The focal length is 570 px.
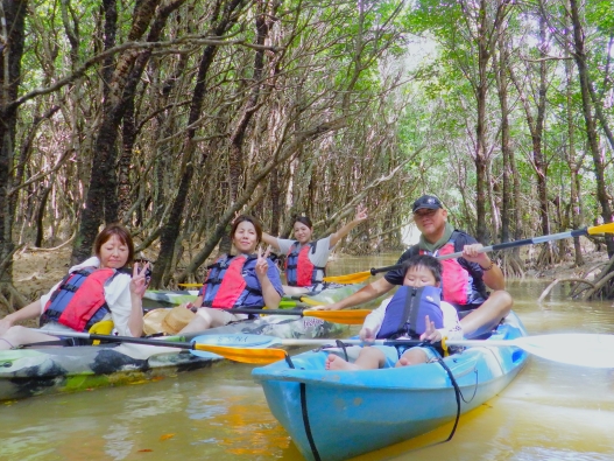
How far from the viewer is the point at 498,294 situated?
399cm

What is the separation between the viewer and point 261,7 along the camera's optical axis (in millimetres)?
6890

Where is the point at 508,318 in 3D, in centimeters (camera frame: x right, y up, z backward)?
(158, -68, -464)

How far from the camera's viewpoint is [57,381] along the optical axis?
3489mm

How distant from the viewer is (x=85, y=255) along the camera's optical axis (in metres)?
5.30

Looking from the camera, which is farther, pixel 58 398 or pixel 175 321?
pixel 175 321

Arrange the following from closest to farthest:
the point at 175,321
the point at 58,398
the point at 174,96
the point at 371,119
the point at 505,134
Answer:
the point at 58,398 < the point at 175,321 < the point at 174,96 < the point at 505,134 < the point at 371,119

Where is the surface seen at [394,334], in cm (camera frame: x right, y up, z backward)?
(50, -59, -334)

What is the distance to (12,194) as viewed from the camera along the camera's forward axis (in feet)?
18.6

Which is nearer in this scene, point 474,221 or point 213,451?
point 213,451

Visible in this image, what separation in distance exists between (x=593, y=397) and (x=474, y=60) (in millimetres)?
10157

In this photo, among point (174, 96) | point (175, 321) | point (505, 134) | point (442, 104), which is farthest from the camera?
point (442, 104)

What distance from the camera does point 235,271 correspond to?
5.05 m

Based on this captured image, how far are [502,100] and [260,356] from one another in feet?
33.0

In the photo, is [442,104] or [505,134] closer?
[505,134]

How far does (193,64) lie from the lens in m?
7.94

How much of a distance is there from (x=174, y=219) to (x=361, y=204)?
11.5 m

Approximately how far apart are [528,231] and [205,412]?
17655mm

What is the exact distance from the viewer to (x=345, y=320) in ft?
15.4

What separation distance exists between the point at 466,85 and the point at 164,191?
29.8 feet

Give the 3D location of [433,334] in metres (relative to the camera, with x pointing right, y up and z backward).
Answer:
(0.66, -0.54, -3.07)

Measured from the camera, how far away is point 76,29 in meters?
5.80

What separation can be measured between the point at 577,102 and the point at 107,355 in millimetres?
11597
